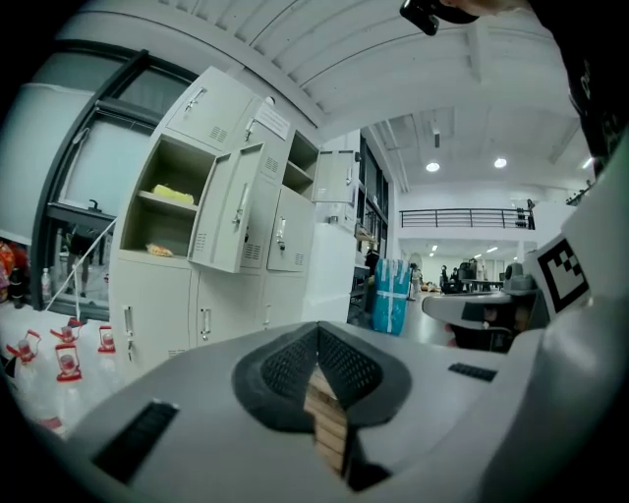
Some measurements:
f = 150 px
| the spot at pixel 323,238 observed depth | 924 millimetres |
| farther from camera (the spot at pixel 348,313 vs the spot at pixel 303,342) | The spot at pixel 348,313 |
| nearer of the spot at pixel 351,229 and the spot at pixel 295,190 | The spot at pixel 295,190 |
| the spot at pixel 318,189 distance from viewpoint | 937 millimetres |
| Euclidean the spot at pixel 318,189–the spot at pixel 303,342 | 966 millimetres |
